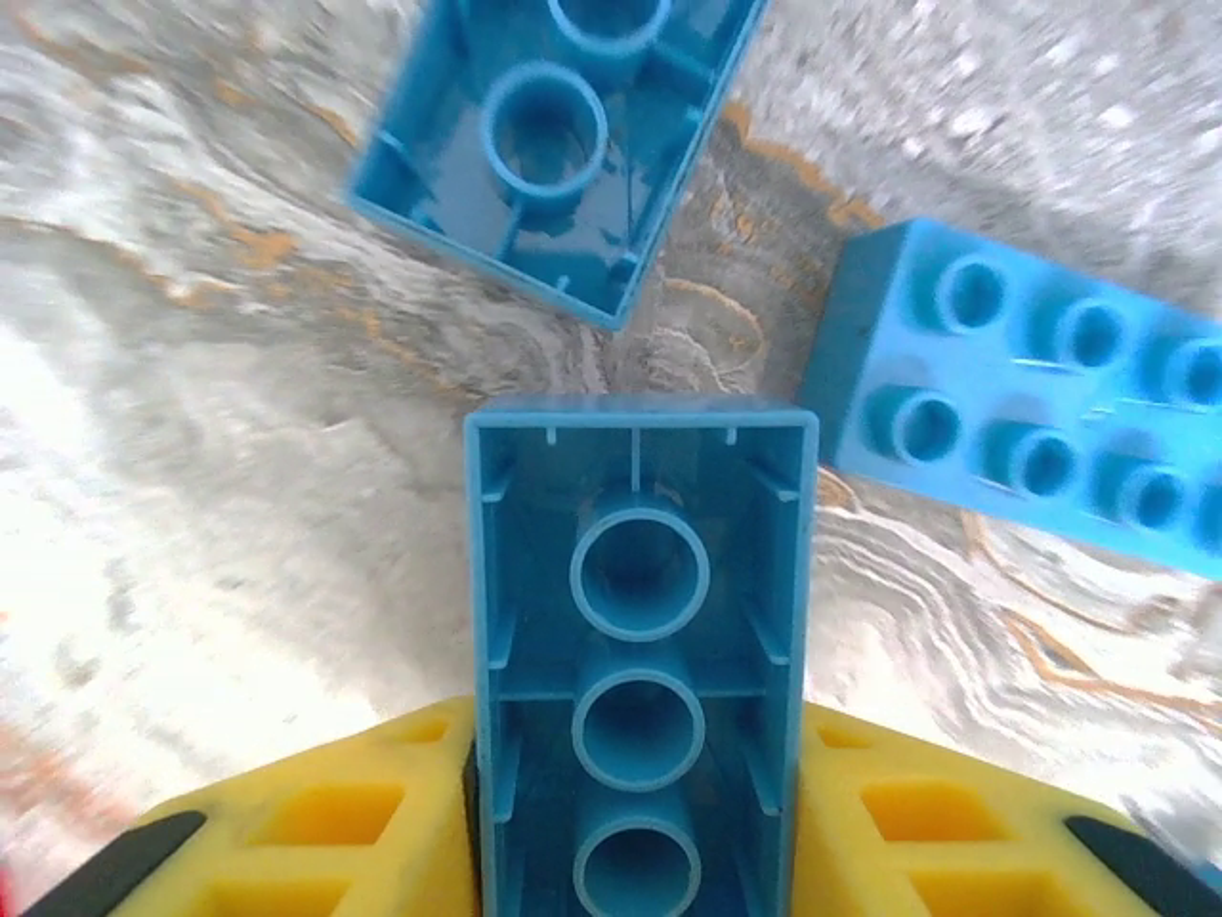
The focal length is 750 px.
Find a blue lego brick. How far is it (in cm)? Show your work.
Position in the image: (659, 746)
Endpoints: (478, 656), (802, 656)
Span in pixels = 802 - 478 = 324 px
Physical span ≈ 3.1 cm
Distance from the camera = focal length × physical span / span in pixels = 750 × 3.1 / 324 = 7.2 cm
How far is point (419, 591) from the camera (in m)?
0.11
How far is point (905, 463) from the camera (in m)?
0.09
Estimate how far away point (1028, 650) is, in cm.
12.0
